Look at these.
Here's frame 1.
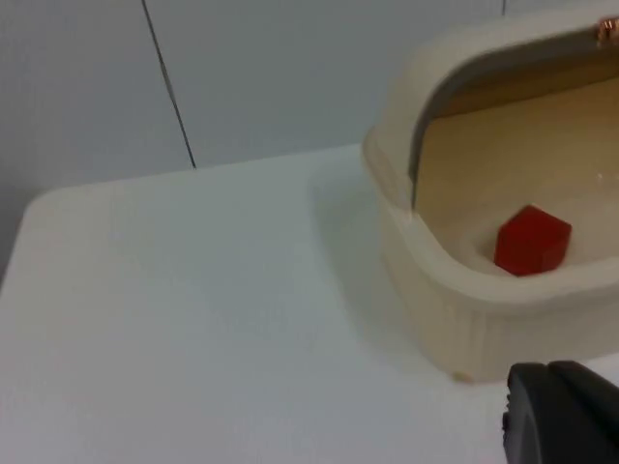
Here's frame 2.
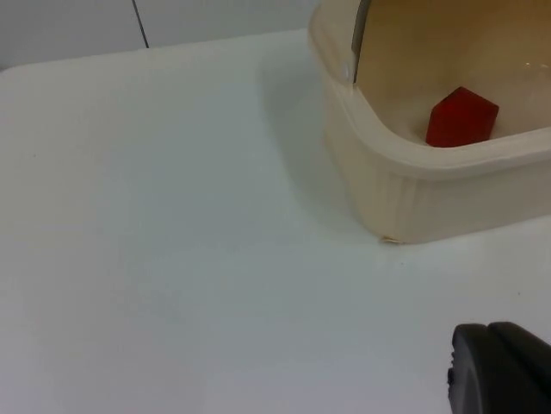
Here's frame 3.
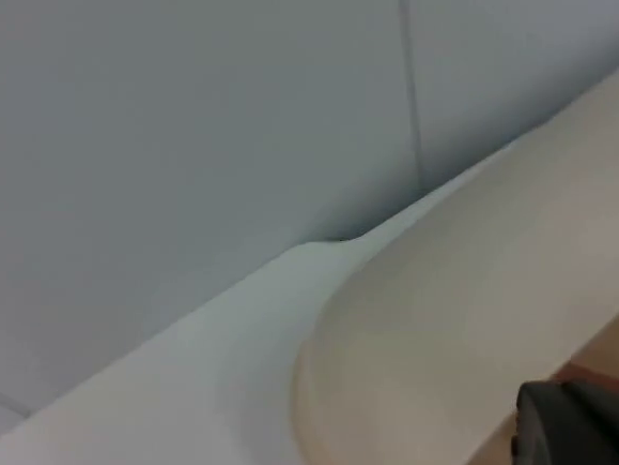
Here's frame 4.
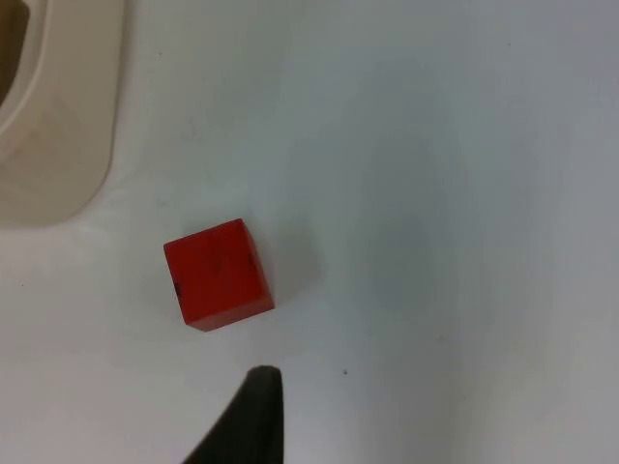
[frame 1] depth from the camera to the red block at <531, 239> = 56.4 cm
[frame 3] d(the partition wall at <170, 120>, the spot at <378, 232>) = 22.4 cm
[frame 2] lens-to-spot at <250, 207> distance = 54.7 cm
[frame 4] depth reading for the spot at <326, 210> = 39.7 cm
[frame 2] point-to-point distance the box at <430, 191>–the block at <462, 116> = 14.9 cm
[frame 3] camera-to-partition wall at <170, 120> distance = 40.9 cm
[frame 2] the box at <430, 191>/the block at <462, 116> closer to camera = the box
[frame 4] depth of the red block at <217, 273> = 33.9 cm
